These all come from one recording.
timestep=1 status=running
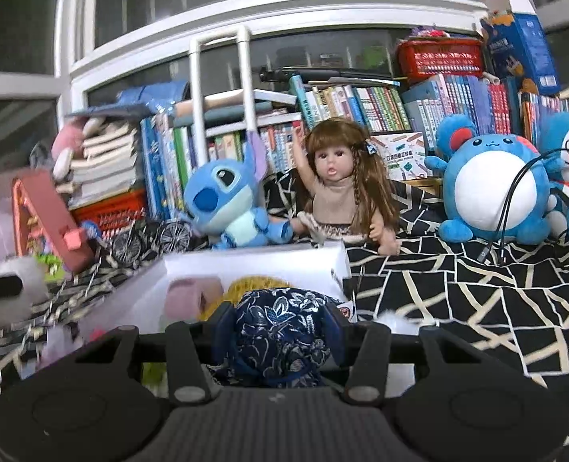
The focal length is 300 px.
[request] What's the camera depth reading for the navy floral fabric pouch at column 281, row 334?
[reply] 0.138 metres.
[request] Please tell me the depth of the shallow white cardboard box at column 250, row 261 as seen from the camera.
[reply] 0.456 metres.
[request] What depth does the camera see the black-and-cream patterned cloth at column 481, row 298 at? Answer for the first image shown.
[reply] 0.290 metres.
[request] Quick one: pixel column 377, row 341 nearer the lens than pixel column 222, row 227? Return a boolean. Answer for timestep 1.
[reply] True
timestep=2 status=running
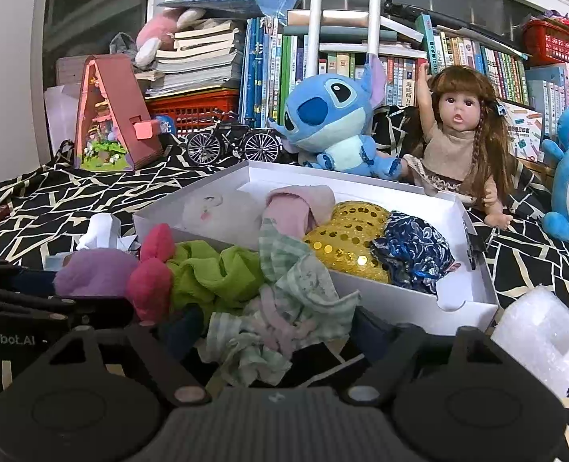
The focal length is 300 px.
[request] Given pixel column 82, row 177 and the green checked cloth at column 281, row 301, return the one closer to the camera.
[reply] The green checked cloth at column 281, row 301.
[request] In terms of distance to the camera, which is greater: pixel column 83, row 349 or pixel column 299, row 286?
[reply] Pixel column 299, row 286.
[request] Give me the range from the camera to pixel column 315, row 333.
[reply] 0.143 metres.
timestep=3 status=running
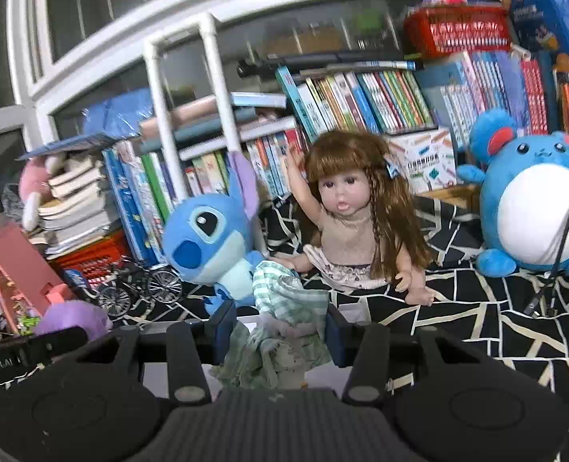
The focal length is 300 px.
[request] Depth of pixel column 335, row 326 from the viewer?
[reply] 0.112 metres.
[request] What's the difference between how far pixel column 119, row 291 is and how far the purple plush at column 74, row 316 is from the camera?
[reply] 0.288 metres.
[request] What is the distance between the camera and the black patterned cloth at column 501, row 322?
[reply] 0.263 metres.
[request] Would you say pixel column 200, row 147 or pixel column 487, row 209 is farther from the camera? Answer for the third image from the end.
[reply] Pixel column 200, row 147.
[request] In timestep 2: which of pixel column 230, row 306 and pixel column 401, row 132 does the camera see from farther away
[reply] Pixel column 401, row 132.
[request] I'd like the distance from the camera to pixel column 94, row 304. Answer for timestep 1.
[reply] 0.395 metres.
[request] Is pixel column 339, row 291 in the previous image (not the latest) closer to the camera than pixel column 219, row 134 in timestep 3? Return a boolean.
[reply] True
